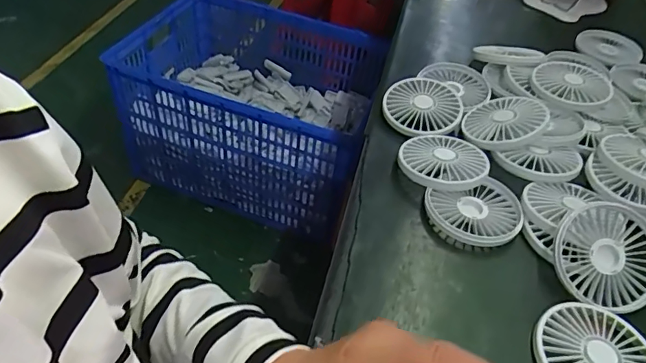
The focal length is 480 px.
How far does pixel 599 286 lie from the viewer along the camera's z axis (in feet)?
1.289

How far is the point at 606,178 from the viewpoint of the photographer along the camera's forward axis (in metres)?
0.458

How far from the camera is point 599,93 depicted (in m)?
0.558

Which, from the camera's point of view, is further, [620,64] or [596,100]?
[620,64]

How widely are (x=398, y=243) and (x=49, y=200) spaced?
0.279 m

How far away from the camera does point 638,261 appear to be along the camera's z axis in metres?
0.402

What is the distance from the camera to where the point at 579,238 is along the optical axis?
0.404m

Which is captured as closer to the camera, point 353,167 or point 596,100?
point 596,100

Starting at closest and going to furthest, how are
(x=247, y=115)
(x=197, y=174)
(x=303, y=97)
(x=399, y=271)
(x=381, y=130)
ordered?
(x=399, y=271) → (x=381, y=130) → (x=247, y=115) → (x=197, y=174) → (x=303, y=97)

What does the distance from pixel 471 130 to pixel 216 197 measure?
901mm

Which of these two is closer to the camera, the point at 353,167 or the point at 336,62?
the point at 353,167

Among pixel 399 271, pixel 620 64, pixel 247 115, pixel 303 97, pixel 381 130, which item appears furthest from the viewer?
pixel 303 97

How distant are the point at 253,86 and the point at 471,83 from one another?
94.5 cm

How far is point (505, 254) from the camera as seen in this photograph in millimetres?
425

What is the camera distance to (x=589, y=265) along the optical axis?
40.1 cm

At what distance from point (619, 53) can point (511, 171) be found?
14.92 inches

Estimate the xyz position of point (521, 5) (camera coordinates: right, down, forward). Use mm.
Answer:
(351, -310, 840)

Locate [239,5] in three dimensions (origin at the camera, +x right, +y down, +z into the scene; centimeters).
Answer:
(-22.6, -47.4, 128.7)

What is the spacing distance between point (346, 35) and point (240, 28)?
0.303m

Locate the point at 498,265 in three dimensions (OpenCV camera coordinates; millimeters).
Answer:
(154, 74, 417)

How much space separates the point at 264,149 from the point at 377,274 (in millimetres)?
779

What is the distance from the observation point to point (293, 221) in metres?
1.268

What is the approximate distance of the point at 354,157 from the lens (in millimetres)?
1057
